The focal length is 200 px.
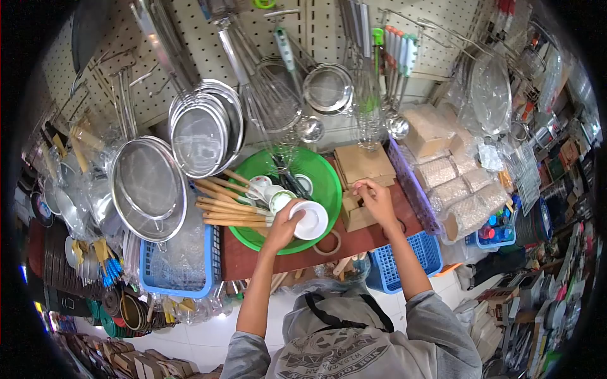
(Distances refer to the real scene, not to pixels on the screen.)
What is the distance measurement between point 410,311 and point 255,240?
443 millimetres

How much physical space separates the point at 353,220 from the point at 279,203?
0.230m

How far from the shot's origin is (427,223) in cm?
58.1

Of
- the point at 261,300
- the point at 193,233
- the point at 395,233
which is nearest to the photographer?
the point at 261,300

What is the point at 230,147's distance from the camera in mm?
322

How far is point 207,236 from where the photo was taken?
0.499 metres

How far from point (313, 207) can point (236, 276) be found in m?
0.371

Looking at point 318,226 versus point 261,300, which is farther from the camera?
point 318,226

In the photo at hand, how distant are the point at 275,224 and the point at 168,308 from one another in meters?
0.938

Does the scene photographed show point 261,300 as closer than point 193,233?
Yes

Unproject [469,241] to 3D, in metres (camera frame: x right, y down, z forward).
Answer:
(0.846, 0.269, 0.757)

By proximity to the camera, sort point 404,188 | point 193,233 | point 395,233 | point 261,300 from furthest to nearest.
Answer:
point 404,188
point 193,233
point 395,233
point 261,300

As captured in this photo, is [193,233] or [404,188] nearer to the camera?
[193,233]

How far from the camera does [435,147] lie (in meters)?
0.516

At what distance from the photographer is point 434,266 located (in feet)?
3.097

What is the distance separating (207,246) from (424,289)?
22.90 inches

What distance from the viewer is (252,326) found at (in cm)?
33.7

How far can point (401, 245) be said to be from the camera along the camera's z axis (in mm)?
409

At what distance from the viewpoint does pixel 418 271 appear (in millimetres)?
379

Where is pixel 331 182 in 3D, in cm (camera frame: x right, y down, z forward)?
(6.1, -2.6, 58.5)

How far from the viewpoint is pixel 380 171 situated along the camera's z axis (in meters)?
0.693

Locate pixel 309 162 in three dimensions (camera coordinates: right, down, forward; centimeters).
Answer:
(-0.5, -9.2, 62.8)

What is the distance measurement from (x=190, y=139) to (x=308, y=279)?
897 mm
